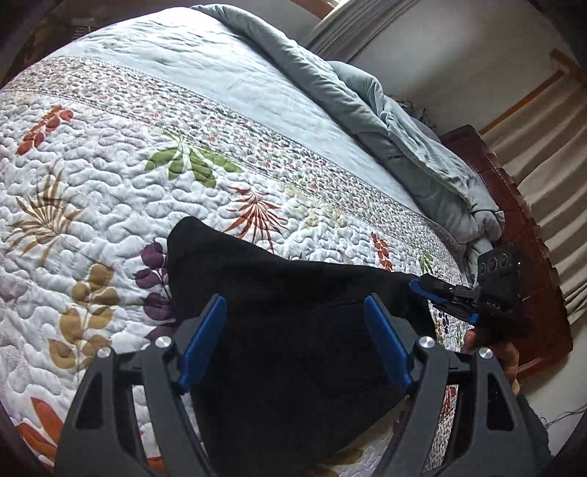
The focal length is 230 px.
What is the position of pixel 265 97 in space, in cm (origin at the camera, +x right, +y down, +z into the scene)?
(-8.1, -38.3, 50.7)

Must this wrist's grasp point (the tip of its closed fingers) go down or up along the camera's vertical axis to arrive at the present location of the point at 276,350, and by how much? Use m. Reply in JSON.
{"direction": "down", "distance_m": 0.052}

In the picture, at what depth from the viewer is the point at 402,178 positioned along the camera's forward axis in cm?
76.8

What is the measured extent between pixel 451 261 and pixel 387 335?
88.9 cm

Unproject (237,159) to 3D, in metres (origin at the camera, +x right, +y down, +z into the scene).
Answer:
(-0.085, -0.120, 0.308)

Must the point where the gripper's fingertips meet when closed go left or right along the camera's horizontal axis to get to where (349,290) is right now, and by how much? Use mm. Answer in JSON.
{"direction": "right", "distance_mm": 56}

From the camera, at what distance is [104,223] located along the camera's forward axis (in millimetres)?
141

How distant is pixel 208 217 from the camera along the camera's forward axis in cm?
22.2

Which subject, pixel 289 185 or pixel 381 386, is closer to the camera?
pixel 381 386

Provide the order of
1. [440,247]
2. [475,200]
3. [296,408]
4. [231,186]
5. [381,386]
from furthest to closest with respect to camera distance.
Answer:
[475,200] > [440,247] > [231,186] > [381,386] > [296,408]

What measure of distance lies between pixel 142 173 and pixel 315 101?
29.78 inches

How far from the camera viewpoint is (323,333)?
18.8cm

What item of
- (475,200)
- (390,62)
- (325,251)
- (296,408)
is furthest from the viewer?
(390,62)

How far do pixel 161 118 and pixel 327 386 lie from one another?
37.7 cm

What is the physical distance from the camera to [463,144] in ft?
4.268

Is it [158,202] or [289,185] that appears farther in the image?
[289,185]

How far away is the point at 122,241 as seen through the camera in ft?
0.485

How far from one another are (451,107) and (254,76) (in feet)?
6.818

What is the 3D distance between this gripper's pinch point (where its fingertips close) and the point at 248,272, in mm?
62

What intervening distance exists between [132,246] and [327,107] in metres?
0.813

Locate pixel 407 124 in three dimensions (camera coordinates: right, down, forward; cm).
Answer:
(51.2, -53.2, 83.7)

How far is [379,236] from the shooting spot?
1.525ft

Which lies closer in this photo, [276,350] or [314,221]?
[276,350]

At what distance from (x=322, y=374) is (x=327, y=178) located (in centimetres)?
38.0

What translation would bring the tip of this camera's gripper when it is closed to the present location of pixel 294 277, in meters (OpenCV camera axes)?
(0.000, -0.003, 0.066)

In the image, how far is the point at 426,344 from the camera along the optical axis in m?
0.072

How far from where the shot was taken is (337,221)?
38.7 centimetres
